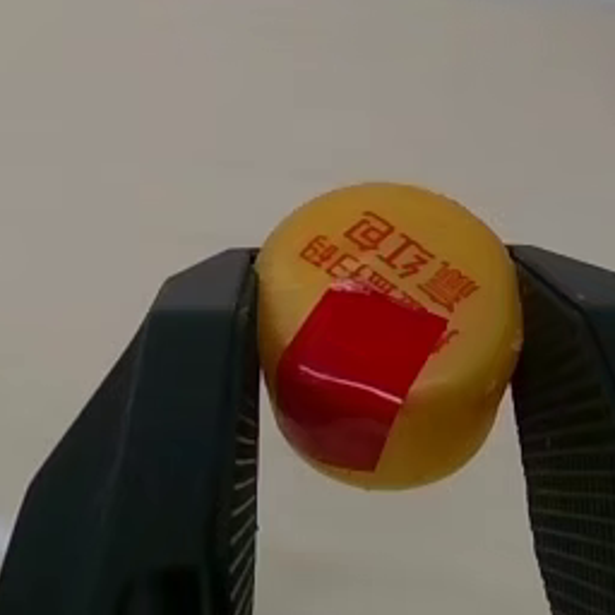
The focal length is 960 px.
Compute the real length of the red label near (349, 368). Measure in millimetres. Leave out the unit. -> 16
